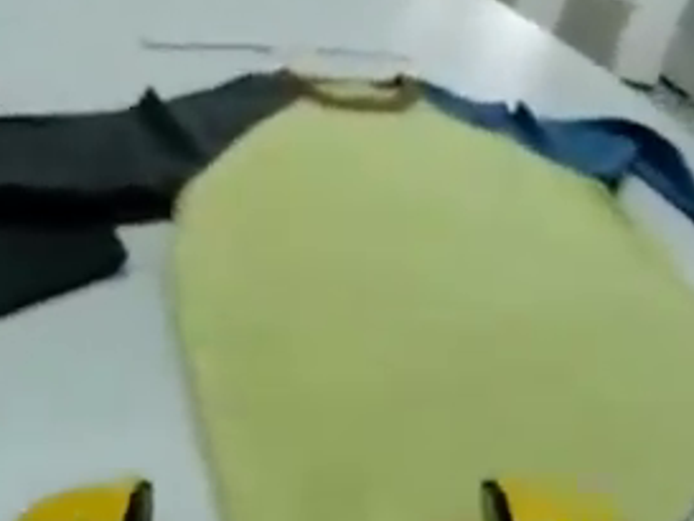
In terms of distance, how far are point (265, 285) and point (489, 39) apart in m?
0.658

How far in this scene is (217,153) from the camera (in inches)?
13.43

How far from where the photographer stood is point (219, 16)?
584mm

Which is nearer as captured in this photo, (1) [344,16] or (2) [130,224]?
(2) [130,224]

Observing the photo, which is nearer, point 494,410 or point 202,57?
point 494,410

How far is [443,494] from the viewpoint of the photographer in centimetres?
19.6

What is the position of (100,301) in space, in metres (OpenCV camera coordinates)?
(-0.116, 0.019, 0.236)

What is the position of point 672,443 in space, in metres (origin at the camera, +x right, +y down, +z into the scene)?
(0.173, 0.096, 0.236)

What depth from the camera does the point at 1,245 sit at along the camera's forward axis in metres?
0.242

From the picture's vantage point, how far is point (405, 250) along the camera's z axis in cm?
30.6

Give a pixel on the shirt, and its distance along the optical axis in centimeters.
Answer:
(433, 318), 26.9 centimeters

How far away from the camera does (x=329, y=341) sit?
245 millimetres

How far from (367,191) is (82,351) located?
19.9cm

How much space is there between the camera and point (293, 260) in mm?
279

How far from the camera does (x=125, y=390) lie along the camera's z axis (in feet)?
0.668

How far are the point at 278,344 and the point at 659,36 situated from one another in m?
4.764

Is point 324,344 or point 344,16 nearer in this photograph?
point 324,344

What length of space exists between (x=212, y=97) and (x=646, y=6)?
14.394ft
